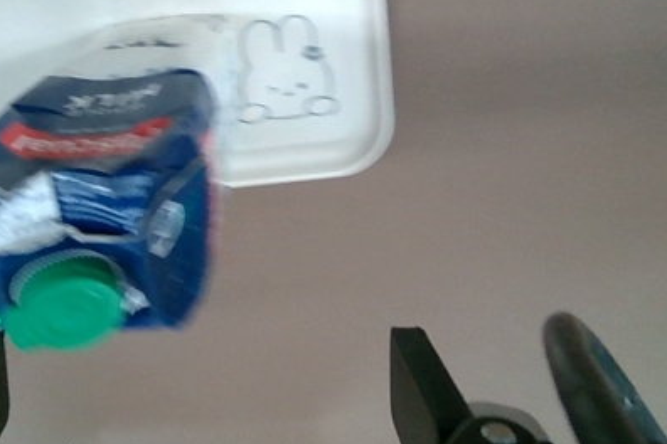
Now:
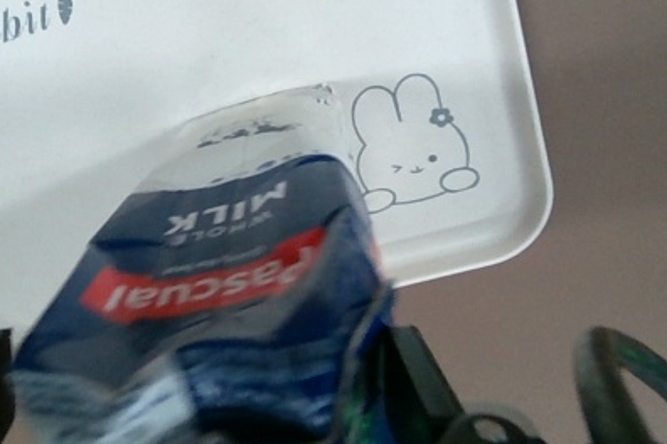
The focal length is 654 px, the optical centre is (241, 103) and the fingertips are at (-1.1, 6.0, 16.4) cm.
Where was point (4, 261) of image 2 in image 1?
out of view
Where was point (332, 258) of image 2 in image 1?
[167, 136]
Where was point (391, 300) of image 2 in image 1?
[206, 170]
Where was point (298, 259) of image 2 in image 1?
[148, 135]
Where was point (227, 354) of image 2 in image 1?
[83, 178]
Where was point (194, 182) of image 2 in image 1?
[95, 74]
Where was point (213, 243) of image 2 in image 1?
[98, 118]
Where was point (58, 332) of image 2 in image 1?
out of view
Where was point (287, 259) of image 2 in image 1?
[139, 134]
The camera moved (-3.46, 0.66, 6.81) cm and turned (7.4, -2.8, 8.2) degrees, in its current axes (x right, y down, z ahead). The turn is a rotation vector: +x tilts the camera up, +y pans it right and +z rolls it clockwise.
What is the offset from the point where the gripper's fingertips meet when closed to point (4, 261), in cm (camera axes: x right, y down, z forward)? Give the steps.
Same point in image 1: out of view, so can't triangulate
Estimated depth ≈ 33.7 cm
Right of the camera = (x − centre x) × depth ÷ focal length = (4 − 241) × 33.7 ÷ 654 = -12.2 cm
Down from the camera = (y − centre y) × depth ÷ focal length = (261 − 103) × 33.7 ÷ 654 = 8.1 cm
Offset = (right, down, depth) − fingertips = (-12.2, 8.1, 33.7) − (-1.1, 6.0, 16.4) = (-11.1, 2.1, 17.3) cm
Between the fingers? no
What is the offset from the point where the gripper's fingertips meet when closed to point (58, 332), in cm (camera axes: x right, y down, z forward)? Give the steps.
Same point in image 1: out of view, so can't triangulate
Estimated depth ≈ 14.7 cm
Right of the camera = (x − centre x) × depth ÷ focal length = (58 − 241) × 14.7 ÷ 654 = -4.1 cm
Down from the camera = (y − centre y) × depth ÷ focal length = (332 − 103) × 14.7 ÷ 654 = 5.1 cm
Offset = (right, down, depth) − fingertips = (-4.1, 5.1, 14.7) − (-1.1, 6.0, 16.4) = (-3.0, -0.9, -1.7) cm
Between the fingers? maybe
